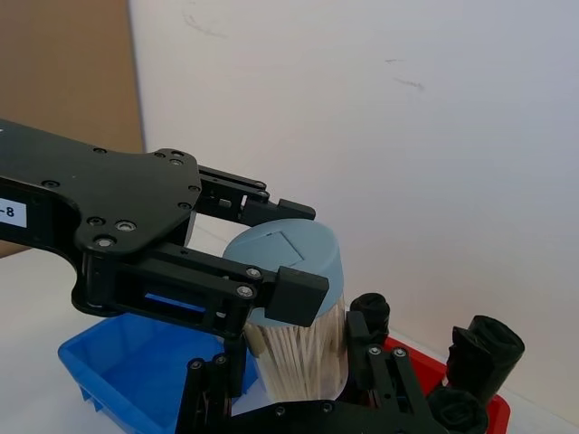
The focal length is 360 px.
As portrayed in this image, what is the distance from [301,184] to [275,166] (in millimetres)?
57

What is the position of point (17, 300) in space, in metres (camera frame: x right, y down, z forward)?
(-0.420, 0.129, 0.549)

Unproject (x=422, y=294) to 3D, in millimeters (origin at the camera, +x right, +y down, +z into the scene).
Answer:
(188, 108, 498)

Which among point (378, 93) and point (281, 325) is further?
point (378, 93)

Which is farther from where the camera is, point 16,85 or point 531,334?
point 16,85

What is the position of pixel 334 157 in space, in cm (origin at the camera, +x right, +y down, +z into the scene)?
(6.7, -8.6, 51.3)

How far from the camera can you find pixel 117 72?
0.69m

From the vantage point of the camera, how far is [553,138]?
346mm

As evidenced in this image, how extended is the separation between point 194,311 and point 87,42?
2.295 ft

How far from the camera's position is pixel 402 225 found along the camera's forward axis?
19.00 inches

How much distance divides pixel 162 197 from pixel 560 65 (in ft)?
1.24

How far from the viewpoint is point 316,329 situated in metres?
0.14

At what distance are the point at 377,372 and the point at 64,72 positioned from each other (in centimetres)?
71.9

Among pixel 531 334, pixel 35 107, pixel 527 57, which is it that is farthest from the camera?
pixel 35 107

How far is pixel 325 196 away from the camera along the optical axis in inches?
21.54

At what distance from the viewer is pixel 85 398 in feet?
1.32

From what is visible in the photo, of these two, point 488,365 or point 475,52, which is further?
point 475,52

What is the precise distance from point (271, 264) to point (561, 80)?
35.6cm

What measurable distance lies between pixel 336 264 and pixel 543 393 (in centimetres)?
46.2

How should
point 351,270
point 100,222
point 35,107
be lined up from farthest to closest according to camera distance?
point 35,107
point 351,270
point 100,222

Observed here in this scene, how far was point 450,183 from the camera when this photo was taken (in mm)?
424

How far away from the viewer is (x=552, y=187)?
0.36 metres

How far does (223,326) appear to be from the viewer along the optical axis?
12.3 cm
